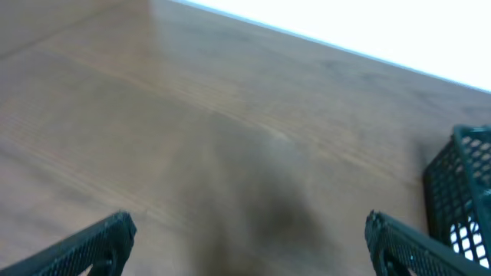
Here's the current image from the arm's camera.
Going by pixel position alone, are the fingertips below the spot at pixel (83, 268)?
no

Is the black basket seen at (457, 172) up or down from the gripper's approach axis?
down

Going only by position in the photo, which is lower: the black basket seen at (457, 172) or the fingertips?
the fingertips

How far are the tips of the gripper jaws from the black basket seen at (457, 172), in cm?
around 32.3 cm

